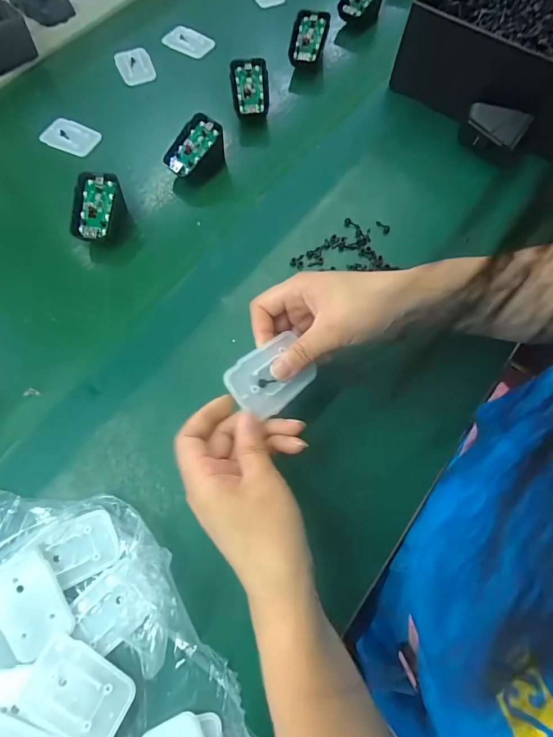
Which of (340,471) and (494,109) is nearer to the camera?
(340,471)

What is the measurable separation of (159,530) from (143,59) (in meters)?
0.585

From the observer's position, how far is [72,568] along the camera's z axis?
276 millimetres

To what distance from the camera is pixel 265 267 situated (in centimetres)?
39.0

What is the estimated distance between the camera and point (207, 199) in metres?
0.425

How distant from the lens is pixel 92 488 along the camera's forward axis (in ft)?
0.989

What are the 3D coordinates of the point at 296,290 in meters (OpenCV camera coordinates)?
(0.014, -0.055, 0.269)

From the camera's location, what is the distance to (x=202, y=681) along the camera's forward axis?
0.849ft

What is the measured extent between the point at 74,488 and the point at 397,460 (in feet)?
0.886

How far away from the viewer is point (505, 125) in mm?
414

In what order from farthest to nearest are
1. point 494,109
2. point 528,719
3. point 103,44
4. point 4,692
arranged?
point 103,44
point 494,109
point 4,692
point 528,719

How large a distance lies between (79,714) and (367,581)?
21.1 cm

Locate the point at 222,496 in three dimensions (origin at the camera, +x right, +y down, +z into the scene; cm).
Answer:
(-3.0, 7.2, 20.8)

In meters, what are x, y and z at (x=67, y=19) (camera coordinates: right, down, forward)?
(-0.298, -0.498, 0.542)

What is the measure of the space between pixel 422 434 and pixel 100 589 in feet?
0.936

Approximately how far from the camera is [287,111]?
0.485m

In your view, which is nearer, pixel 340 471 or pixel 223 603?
pixel 223 603

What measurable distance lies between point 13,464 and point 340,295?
296mm

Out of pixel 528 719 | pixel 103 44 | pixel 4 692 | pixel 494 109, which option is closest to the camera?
pixel 528 719

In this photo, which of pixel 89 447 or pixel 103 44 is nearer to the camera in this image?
pixel 89 447

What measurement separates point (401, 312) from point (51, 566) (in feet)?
1.026

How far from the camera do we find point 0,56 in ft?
1.612

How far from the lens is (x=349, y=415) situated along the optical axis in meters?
0.344
